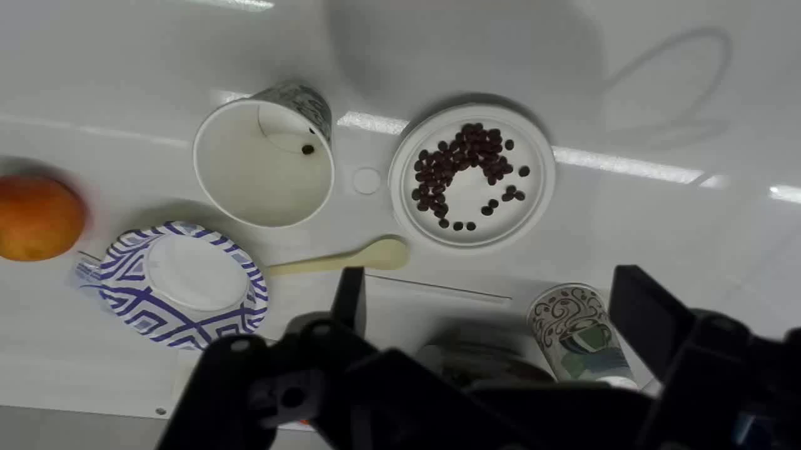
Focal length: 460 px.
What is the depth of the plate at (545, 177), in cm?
41.6
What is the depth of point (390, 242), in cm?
45.1
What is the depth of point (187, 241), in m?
0.448
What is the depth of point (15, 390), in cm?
56.6
